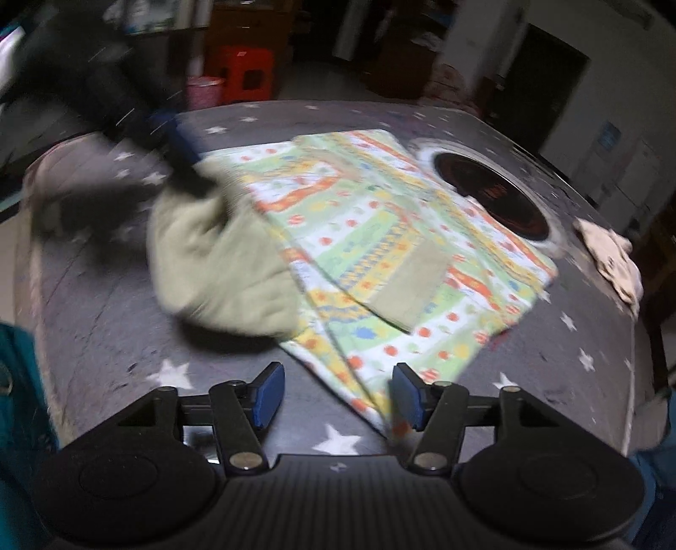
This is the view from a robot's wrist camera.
What's the as-the-crow-flies distance from point <327, 254> to point <395, 125>, in m?
=> It's about 0.422 m.
How distant is point <219, 341> from point <339, 441>, in m?
=> They're about 0.089 m apart.
What's the depth of point <205, 103> in this frame, in m?
=> Close to 1.465 m.
Please tell me whether point <327, 254> or point <226, 366> is farther from the camera.
=> I'd go with point <327, 254>.
